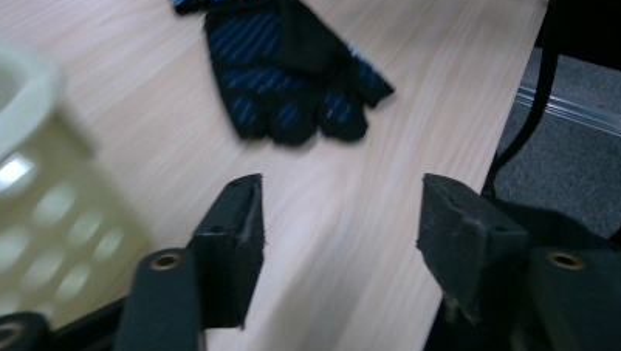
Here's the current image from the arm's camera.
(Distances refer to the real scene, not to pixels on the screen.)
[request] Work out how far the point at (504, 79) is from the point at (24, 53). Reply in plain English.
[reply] They're about 225 mm apart.
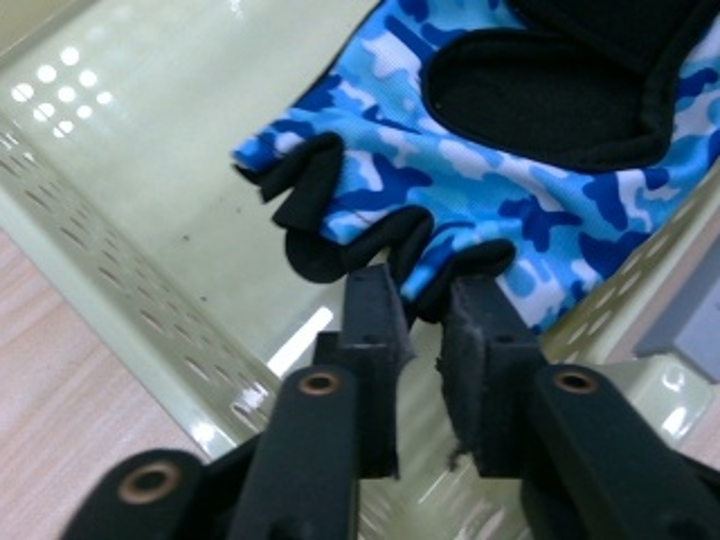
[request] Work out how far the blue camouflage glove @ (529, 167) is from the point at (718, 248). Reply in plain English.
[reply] They're about 44 mm apart.
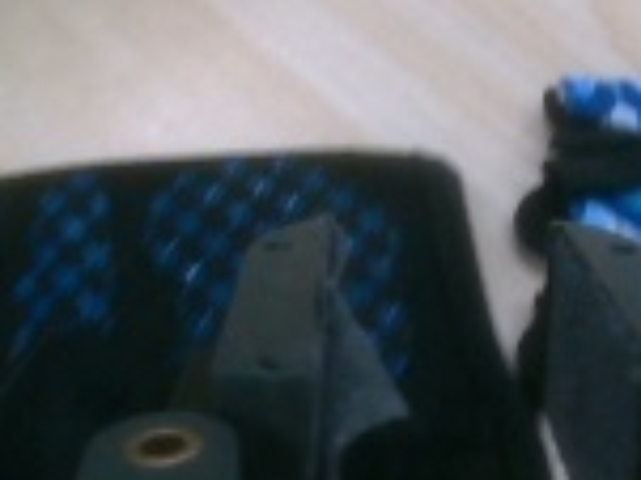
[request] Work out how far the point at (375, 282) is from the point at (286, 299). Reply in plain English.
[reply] They're about 74 mm apart.
